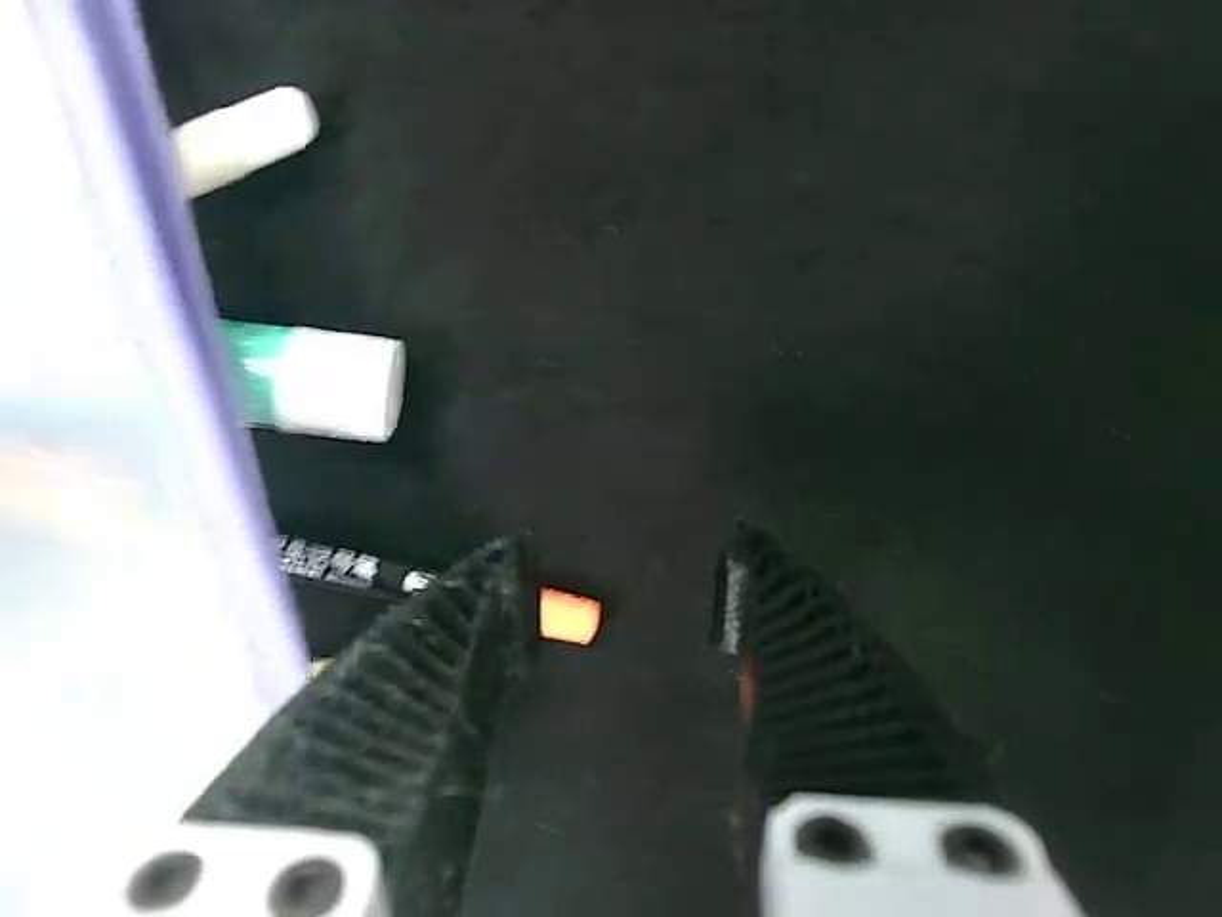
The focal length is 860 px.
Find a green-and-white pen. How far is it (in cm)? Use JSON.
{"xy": [316, 379], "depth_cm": 17.6}
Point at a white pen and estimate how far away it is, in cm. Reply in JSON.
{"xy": [245, 140], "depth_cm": 17.2}
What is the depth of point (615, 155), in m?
0.181
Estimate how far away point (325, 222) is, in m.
0.179
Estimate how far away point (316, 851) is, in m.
0.075
